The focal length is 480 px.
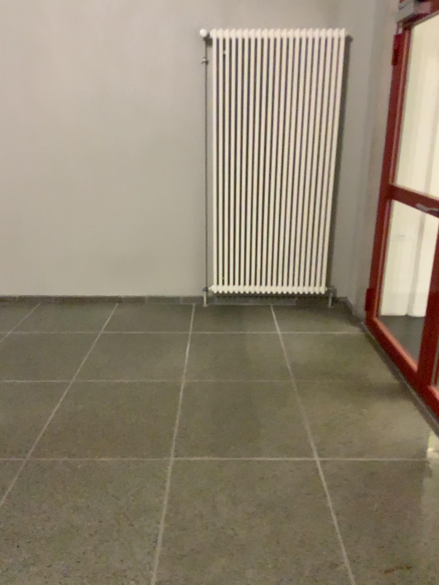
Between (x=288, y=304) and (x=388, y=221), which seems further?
(x=288, y=304)

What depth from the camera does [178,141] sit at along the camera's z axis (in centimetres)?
382

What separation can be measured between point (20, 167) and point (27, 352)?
1.58 meters

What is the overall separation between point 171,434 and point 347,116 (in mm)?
2641

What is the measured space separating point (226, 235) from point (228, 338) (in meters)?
0.89

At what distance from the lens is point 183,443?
2.34 m

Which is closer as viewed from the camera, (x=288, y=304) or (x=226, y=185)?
(x=226, y=185)

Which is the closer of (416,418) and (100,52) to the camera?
(416,418)

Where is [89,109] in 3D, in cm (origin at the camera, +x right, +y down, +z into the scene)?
(-101, -138, 374)

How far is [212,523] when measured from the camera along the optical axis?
1.86 m

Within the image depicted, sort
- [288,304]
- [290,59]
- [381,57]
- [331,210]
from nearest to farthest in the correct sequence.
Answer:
[381,57] → [290,59] → [331,210] → [288,304]

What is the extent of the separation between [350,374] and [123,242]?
2169mm

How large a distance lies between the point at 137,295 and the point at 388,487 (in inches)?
108

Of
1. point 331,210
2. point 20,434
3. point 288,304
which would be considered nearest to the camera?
point 20,434

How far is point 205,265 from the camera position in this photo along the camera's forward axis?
162 inches

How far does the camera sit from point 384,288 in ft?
12.8

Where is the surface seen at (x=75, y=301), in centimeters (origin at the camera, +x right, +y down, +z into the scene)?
(-126, 14, 422)

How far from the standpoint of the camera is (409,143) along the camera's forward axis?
352cm

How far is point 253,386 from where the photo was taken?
287 cm

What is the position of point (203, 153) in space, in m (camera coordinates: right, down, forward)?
(-0.12, -1.07, 3.85)

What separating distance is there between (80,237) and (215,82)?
5.48ft

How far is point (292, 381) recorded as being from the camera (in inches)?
115

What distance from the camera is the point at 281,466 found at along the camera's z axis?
85.7 inches
